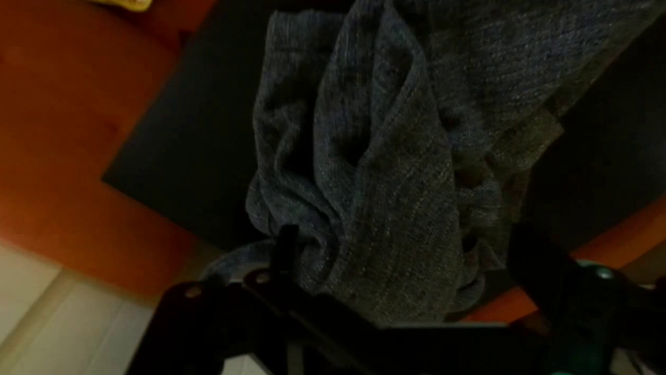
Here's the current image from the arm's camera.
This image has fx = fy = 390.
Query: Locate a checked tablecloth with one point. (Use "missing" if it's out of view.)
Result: missing
Query: Can you tell how far the table near (203, 134) is from the camera? (Use "missing" if it's out of view.)
Result: 45.1 centimeters
Query: Could you work out the distance between the point at (189, 216) and the point at (184, 141)?
Result: 11.3 centimeters
Query: Give a pixel on the cloth, and its distance along the optical axis in centimetres. (Use "missing" if it's out of view.)
Result: (404, 182), 38.2 centimeters
Query: From the camera's point of view, which is nearer: the point at (427, 185) or the point at (45, 187)?
Result: The point at (427, 185)
